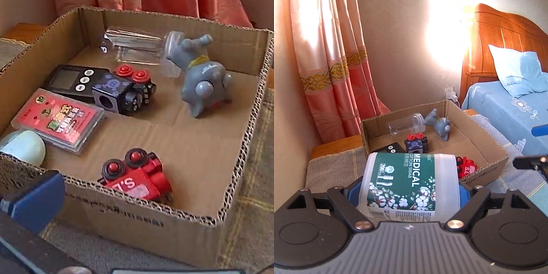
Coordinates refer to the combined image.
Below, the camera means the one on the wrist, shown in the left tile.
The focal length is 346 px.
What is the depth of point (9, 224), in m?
0.07
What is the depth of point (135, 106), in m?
0.35
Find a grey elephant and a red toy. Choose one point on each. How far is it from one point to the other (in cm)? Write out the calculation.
Grey elephant: pixel (203, 79), depth ≈ 33.2 cm
Red toy: pixel (138, 179), depth ≈ 25.9 cm
Gap across the image ≈ 9.7 cm
Depth gap = 33.2 − 25.9 = 7.3 cm
Total distance = √(gap across the image² + depth gap²) = √(9.7² + 7.3²) = 12.1 cm
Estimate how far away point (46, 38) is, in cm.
37.8
